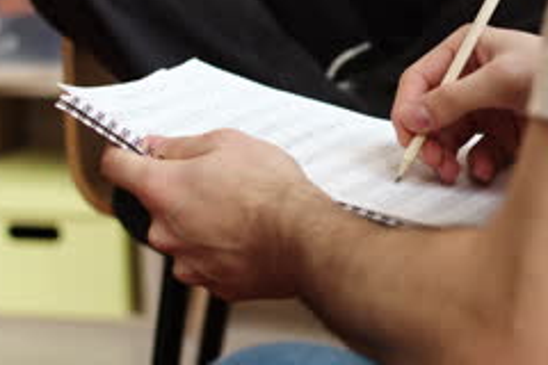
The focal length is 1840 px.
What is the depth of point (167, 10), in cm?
141.2
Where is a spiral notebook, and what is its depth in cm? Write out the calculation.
Position in the image: (291, 128)
Edge pixels: (62, 87), (496, 206)
Apparent size = sqrt((496 - 62)^2 + (206 - 87)^2) = 450 px
Real size ≈ 26.0 cm
Depth = focal length * real size / apparent size = 1840 * 26.0 / 450 = 106.3 cm
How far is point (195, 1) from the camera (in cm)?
144.2
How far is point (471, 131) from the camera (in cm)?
105.2
